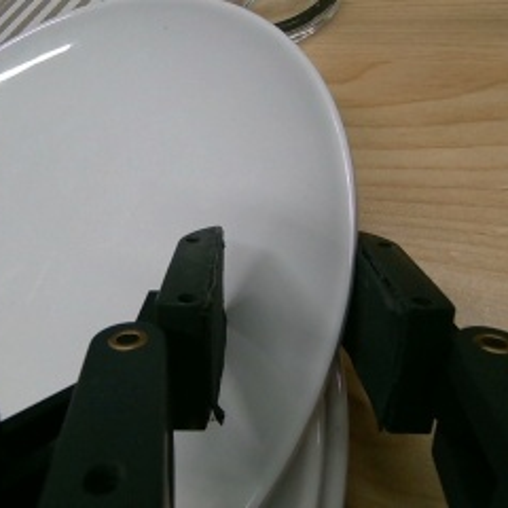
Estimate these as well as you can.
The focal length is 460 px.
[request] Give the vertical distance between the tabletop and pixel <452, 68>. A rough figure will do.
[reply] 0 cm
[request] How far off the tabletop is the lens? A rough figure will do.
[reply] 12 cm
